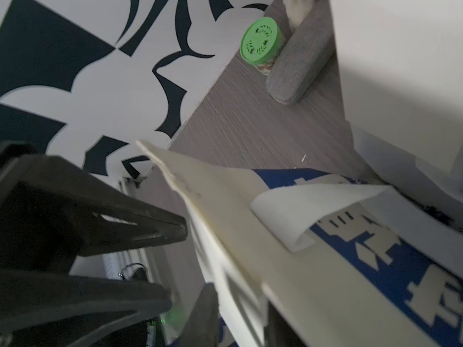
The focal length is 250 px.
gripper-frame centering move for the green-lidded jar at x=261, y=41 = 1.2 centimetres to the right / 5.4 centimetres up
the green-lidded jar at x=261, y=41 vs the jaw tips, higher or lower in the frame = higher
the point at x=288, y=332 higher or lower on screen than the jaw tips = lower
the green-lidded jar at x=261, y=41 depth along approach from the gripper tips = 34.0 centimetres
